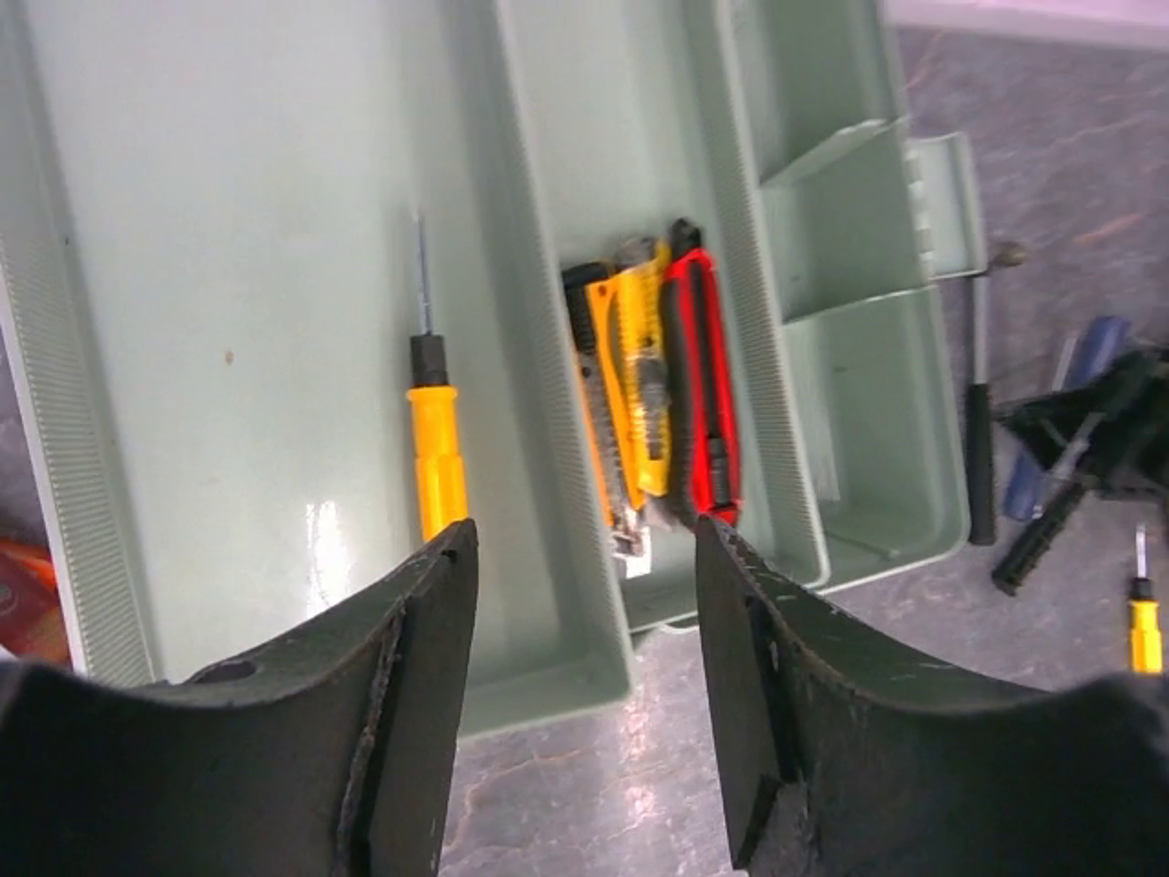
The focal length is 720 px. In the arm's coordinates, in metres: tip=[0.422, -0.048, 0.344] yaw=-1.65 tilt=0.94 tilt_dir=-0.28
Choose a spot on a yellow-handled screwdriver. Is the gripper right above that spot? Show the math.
Yellow-handled screwdriver: at (437, 479)
Going straight down, the gripper lands at: (501, 507)
Offset right in the picture ~ -0.026 m
Offset up in the picture ~ 0.011 m
Picture right, in the arm's axes = (cos(yaw), sin(yaw)) = (cos(-1.65), sin(-1.65)) = (-0.079, -0.997)
Picture up, in the arm's axes = (-sin(yaw), cos(yaw)) = (0.997, -0.079)
Move = offset right * picture right + offset up * picture up = -0.026 * (-0.079, -0.997) + 0.011 * (0.997, -0.079) = (0.013, 0.025) m
Target = tip + move = (0.422, -0.048) + (0.013, 0.025) = (0.435, -0.023) m
Length of the move = sqrt(0.013**2 + 0.025**2) = 0.028 m
Lined up (within 0.02 m)? 0.028 >= 0.02, so no
